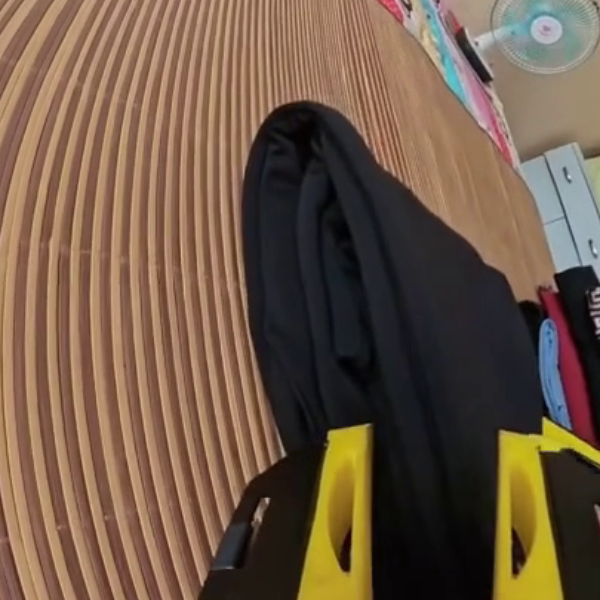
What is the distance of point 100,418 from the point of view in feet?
0.518

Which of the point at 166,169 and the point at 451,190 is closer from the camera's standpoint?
the point at 166,169

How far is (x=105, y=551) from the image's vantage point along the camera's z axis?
0.436 feet

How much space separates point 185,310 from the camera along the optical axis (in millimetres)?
210

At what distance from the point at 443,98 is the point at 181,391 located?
896 mm

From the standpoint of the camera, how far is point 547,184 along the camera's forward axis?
2.271m

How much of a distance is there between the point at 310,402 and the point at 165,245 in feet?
0.354

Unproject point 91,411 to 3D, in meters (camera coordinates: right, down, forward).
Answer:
(-0.084, 0.036, 0.157)

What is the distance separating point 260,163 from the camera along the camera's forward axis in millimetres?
259

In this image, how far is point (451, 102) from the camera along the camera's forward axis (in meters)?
0.905

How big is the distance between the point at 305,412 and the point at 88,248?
129mm

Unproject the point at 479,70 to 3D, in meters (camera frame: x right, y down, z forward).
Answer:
(0.587, -0.925, 1.450)

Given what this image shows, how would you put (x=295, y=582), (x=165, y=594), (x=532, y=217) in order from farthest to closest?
(x=532, y=217), (x=165, y=594), (x=295, y=582)

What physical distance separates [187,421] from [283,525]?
0.365 ft

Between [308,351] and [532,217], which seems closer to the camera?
[308,351]

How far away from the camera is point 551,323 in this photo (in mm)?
684

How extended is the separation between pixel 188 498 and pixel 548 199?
265.8 centimetres

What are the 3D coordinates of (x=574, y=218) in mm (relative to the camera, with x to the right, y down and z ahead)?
(1521, -581, 2131)

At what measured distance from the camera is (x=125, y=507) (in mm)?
147

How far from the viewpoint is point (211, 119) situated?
0.925 ft

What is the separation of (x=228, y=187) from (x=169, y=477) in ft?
0.570

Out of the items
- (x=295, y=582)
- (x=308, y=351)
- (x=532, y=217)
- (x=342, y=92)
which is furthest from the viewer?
(x=532, y=217)

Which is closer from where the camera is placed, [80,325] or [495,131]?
[80,325]
